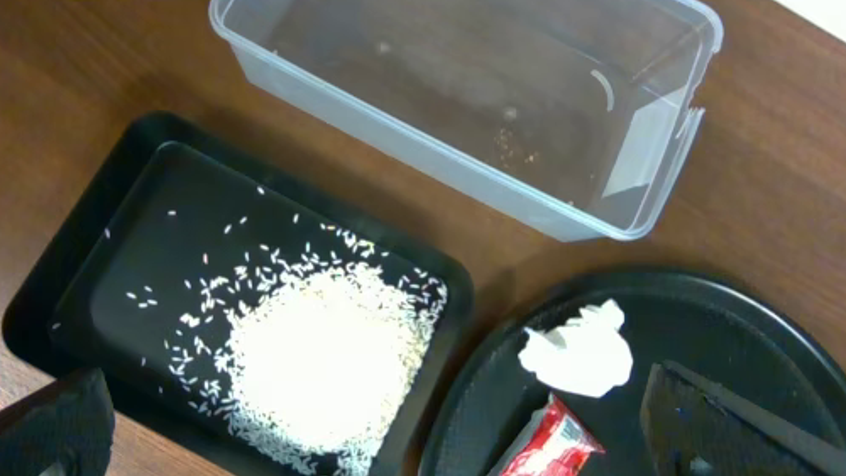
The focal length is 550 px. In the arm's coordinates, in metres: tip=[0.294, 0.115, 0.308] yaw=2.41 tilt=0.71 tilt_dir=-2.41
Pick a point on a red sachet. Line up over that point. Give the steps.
Red sachet: pixel (533, 475)
Spot straight below the gripper: (338, 351)
Offset right in the image ≈ 0.139 m
Offset up in the image ≈ -0.083 m
Image right, in the arm's axes = (cos(yaw), sin(yaw)) = (cos(2.41), sin(2.41)) = (-0.744, 0.668)
Image up, in the arm's axes = (-sin(yaw), cos(yaw)) = (-0.668, -0.744)
Move = offset right * image right + offset up * image up = 0.139 * (-0.744, 0.668) + (-0.083) * (-0.668, -0.744) = (-0.048, 0.155) m
Target = tip + move = (0.294, 0.115) + (-0.048, 0.155) = (0.246, 0.270) m
Distance to move = sqrt((-0.048)^2 + 0.155^2) = 0.162 m
Already lined up (within 0.02 m)? 0.162 >= 0.02, so no
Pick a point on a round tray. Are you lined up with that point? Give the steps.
Round tray: pixel (697, 324)
Spot straight below the gripper: (338, 351)
Offset right in the image ≈ 0.283 m
Offset up in the image ≈ 0.022 m
Image right, in the arm's axes = (cos(yaw), sin(yaw)) = (cos(2.41), sin(2.41)) = (-0.744, 0.668)
Image up, in the arm's axes = (-sin(yaw), cos(yaw)) = (-0.668, -0.744)
Move = offset right * image right + offset up * image up = 0.283 * (-0.744, 0.668) + 0.022 * (-0.668, -0.744) = (-0.225, 0.173) m
Target = tip + move = (0.294, 0.115) + (-0.225, 0.173) = (0.069, 0.288) m
Distance to move = sqrt((-0.225)^2 + 0.173^2) = 0.284 m
Lined up (within 0.02 m)? 0.284 >= 0.02, so no
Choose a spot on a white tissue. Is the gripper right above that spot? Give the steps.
White tissue: pixel (577, 356)
Spot straight below the gripper: (338, 351)
Offset right in the image ≈ 0.165 m
Offset up in the image ≈ -0.003 m
Image right, in the arm's axes = (cos(yaw), sin(yaw)) = (cos(2.41), sin(2.41)) = (-0.744, 0.668)
Image up, in the arm's axes = (-sin(yaw), cos(yaw)) = (-0.668, -0.744)
Move = offset right * image right + offset up * image up = 0.165 * (-0.744, 0.668) + (-0.003) * (-0.668, -0.744) = (-0.121, 0.112) m
Target = tip + move = (0.294, 0.115) + (-0.121, 0.112) = (0.173, 0.227) m
Distance to move = sqrt((-0.121)^2 + 0.112^2) = 0.165 m
Lined up (within 0.02 m)? 0.165 >= 0.02, so no
